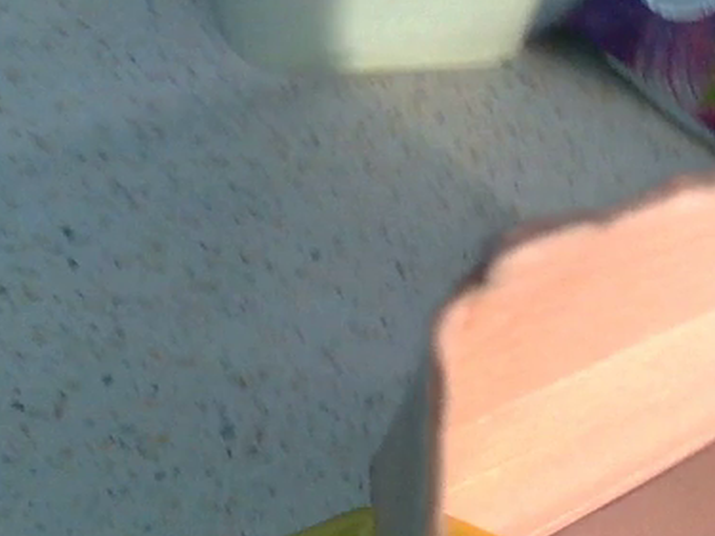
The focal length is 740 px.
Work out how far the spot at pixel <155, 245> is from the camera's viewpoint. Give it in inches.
9.5
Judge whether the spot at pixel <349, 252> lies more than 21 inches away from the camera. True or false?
False.
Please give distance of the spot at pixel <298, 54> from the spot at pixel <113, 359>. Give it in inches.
4.8
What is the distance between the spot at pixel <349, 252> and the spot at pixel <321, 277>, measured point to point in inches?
0.5
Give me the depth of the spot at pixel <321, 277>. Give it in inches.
9.5
